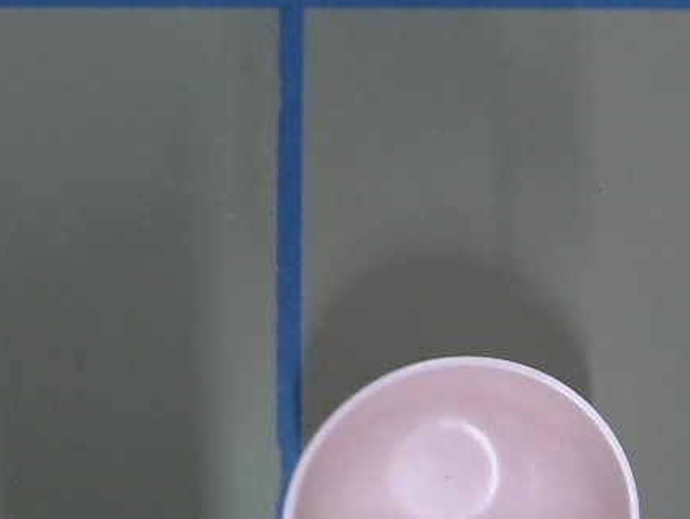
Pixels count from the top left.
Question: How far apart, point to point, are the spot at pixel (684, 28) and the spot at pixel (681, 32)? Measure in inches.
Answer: 0.1 in

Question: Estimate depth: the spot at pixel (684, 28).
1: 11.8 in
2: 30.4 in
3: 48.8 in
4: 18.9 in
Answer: 1

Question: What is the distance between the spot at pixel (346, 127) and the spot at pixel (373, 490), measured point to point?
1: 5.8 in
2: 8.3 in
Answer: 1

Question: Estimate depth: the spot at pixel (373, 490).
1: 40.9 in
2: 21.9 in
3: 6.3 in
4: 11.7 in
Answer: 4

